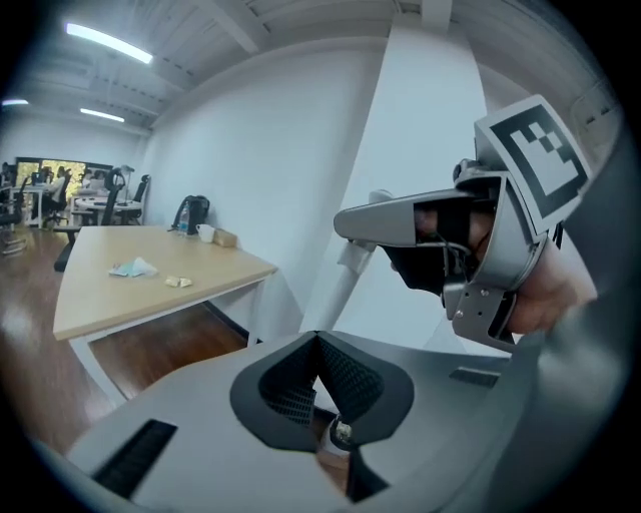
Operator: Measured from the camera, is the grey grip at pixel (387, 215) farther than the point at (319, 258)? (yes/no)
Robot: No.
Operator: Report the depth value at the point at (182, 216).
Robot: ~33.3 inches.
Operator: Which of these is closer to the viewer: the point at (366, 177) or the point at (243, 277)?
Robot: The point at (366, 177).
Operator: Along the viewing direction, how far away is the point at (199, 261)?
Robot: ~26.3 inches.
